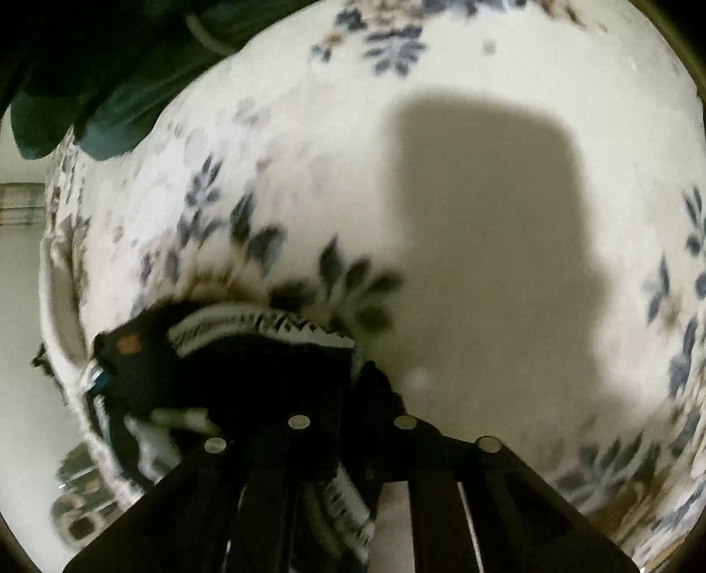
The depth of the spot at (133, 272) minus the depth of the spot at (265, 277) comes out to 4.4 cm.
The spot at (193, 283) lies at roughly 15.6 cm from the camera.
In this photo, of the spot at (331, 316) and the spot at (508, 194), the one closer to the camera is the spot at (508, 194).
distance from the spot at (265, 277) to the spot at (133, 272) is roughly 15.5 cm
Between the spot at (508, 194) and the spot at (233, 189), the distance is 14.5 cm.
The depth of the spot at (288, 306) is 13.4 cm.
